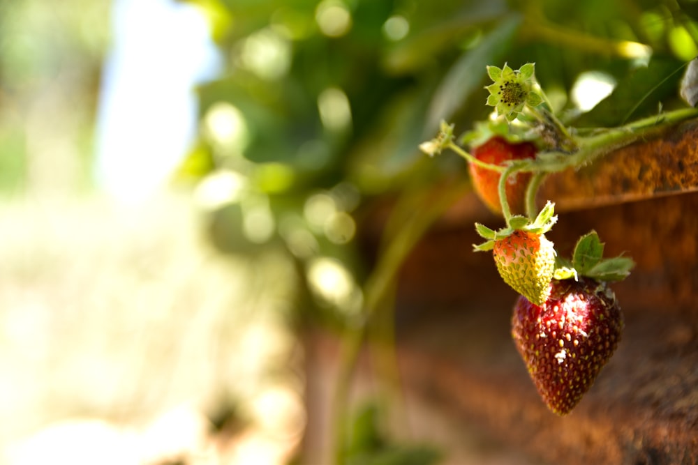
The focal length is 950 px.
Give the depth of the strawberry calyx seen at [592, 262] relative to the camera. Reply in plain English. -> That's 25.2 centimetres.
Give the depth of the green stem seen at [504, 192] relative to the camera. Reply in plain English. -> That's 24.8 centimetres.
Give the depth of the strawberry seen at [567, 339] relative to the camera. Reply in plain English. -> That's 24.5 centimetres.
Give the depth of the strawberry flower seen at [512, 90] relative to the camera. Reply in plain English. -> That's 23.6 centimetres.
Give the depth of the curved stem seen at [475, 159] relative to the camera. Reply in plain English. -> That's 24.3 centimetres.
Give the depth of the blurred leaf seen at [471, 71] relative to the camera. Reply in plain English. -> That's 31.7 centimetres.
